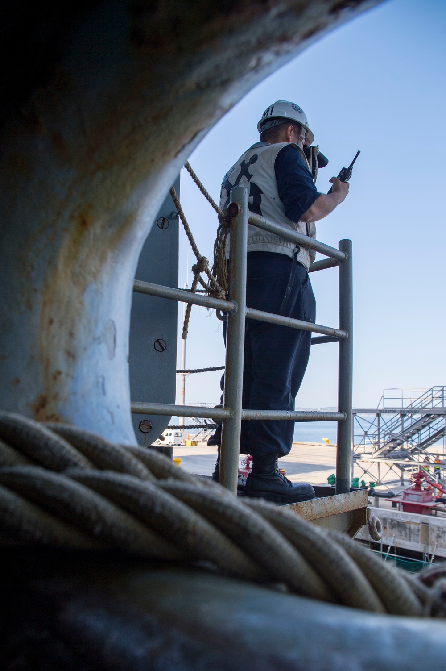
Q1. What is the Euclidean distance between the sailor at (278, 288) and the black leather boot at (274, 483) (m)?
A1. 0.84 meters.

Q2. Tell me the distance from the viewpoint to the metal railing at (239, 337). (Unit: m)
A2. 2.60 meters.

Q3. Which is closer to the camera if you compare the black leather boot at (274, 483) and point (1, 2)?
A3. Point (1, 2).

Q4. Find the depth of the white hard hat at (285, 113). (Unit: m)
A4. 3.26 meters.

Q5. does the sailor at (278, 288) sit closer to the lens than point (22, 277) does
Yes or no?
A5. No.

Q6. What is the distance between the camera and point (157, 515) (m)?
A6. 1.21 meters.

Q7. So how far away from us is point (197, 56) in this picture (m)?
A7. 1.29 meters.

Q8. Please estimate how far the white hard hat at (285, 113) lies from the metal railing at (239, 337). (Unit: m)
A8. 1.28 meters.

